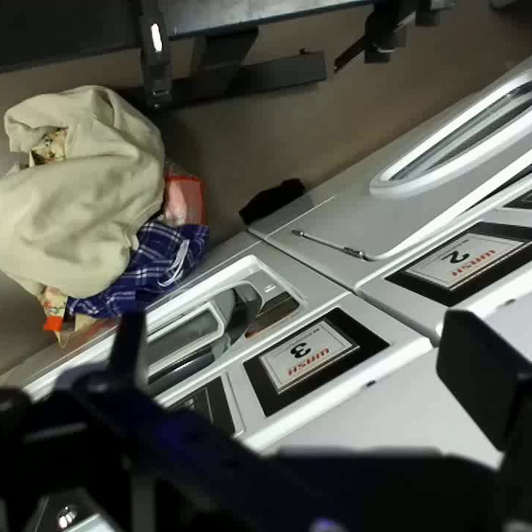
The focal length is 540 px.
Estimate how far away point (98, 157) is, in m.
1.18
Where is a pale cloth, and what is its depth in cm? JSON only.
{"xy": [65, 209], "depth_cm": 113.1}
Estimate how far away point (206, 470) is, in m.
0.08
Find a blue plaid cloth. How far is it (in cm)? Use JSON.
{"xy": [171, 250], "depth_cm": 124.2}
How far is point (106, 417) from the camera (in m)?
0.10
